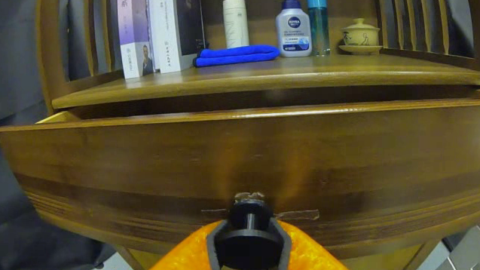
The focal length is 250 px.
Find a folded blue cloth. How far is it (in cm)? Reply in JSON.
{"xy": [237, 55], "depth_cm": 38.0}
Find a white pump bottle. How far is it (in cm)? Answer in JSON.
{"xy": [235, 14], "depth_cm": 40.6}
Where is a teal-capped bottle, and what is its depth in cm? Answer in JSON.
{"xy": [317, 24], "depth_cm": 40.6}
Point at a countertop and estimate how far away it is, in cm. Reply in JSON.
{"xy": [369, 71], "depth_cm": 19.7}
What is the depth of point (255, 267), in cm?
11.1
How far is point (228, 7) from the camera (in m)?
0.403
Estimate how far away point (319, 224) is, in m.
0.147
